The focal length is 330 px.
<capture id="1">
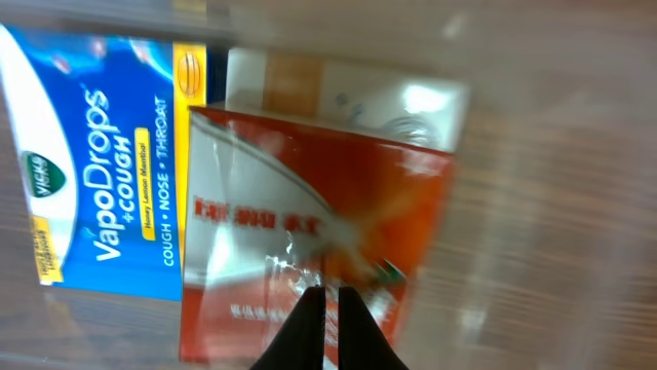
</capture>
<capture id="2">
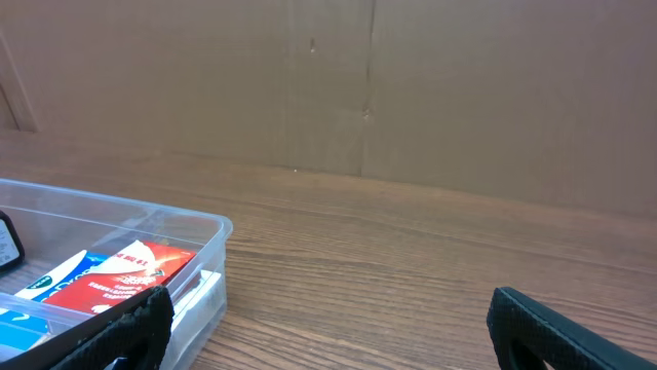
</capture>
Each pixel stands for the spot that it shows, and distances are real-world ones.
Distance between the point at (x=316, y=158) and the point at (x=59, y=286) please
About 17.5 in
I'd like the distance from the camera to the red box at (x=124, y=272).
About 10.5 in
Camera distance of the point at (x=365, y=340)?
About 12.1 in
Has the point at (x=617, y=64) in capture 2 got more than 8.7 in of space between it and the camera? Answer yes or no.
Yes
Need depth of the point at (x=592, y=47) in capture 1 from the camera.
About 5.4 in
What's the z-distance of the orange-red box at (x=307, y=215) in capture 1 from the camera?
About 4.9 in
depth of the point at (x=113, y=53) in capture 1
About 4.7 in
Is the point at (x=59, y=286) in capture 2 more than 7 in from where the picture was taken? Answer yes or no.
Yes
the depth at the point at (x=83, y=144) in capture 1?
About 5.1 in
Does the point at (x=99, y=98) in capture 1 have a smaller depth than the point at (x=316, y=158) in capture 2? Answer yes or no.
Yes
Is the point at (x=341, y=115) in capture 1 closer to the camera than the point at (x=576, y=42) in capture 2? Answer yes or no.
Yes
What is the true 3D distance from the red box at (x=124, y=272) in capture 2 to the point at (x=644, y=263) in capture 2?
About 23.3 in
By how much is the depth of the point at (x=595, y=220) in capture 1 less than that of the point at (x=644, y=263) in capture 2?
10.3 in
